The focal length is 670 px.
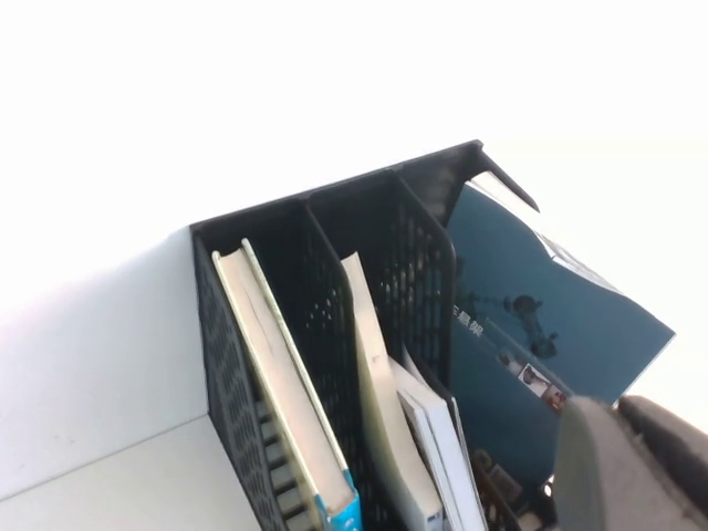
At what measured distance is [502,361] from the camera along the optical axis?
1.908ft

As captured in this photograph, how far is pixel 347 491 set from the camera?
36.6 centimetres

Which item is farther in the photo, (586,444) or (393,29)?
(393,29)

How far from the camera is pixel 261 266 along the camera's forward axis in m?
0.553

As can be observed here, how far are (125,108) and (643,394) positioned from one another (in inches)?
25.24

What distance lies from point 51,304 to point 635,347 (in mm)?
420

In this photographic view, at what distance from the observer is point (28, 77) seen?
35.7 centimetres

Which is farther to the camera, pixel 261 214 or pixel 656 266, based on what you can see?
pixel 656 266

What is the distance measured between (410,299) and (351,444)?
0.132m

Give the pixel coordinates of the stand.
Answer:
[332,243]

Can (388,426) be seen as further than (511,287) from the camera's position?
No

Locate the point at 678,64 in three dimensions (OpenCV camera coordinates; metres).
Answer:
(0.356, -0.228, 0.730)

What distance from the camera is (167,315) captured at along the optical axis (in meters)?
0.555

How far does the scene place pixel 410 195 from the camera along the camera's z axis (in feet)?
1.741

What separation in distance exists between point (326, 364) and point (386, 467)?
0.332 ft

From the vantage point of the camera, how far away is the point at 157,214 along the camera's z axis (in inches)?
18.47

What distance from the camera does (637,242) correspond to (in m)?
0.943

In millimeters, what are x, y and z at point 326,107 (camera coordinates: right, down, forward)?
(-17, -121, 487)
